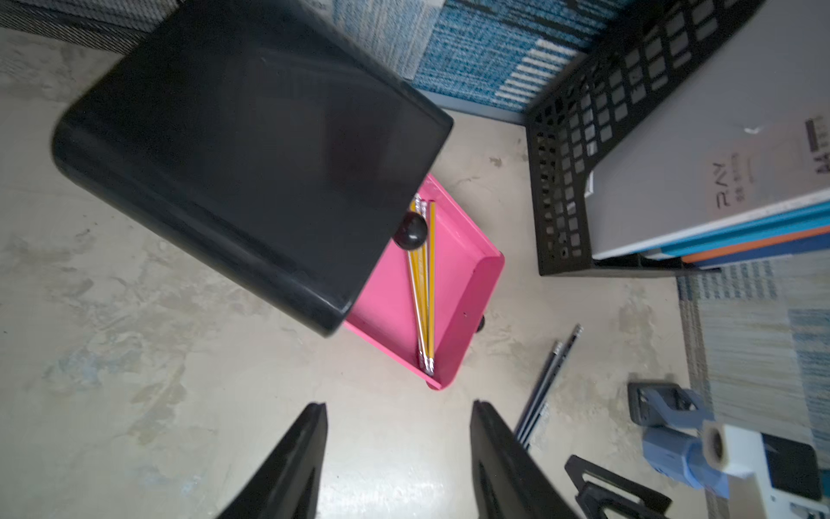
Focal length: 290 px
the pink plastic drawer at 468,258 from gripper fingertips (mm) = 304
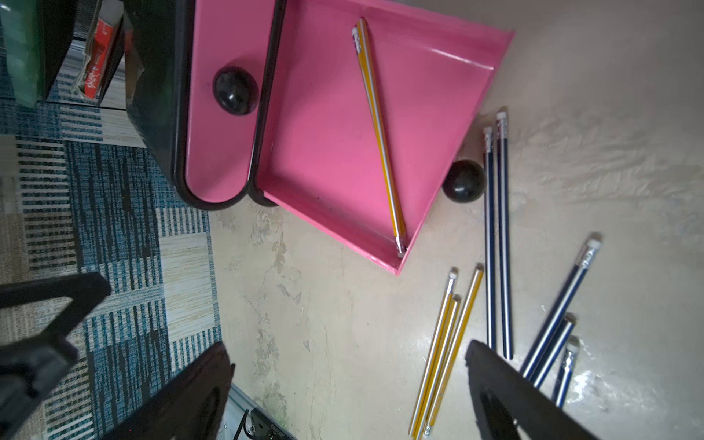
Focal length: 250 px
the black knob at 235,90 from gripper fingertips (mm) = 177
